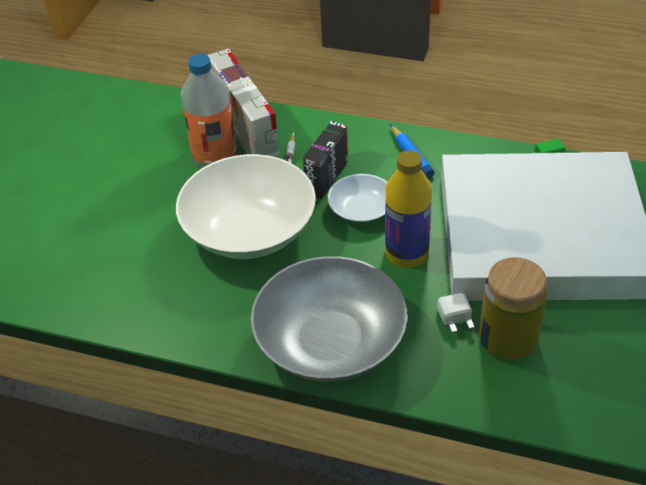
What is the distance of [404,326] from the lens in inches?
45.41

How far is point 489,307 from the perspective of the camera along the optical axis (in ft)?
3.679

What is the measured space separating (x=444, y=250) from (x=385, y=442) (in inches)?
28.75

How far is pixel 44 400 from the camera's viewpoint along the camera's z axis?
3.071 ft

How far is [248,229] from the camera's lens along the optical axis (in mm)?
1336

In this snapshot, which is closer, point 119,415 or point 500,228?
point 119,415

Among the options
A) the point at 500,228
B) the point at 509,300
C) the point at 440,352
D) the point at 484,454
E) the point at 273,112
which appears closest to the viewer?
the point at 509,300

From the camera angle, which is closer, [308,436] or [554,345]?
[554,345]

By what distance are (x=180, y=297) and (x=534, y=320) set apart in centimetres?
45.1

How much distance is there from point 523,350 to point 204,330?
0.393 metres

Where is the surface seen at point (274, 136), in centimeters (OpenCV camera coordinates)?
(-7.0, -15.2, 139.4)

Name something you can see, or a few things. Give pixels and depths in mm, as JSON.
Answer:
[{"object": "box", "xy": [547, 221], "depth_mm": 1264}]

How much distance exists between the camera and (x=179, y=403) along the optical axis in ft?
6.571

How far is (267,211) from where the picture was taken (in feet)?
4.455

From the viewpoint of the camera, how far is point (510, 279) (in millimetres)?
1107

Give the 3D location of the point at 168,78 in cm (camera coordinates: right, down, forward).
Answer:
(-44.0, -46.8, 277.0)

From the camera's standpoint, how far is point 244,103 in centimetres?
138.4

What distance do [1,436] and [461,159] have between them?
2.308ft
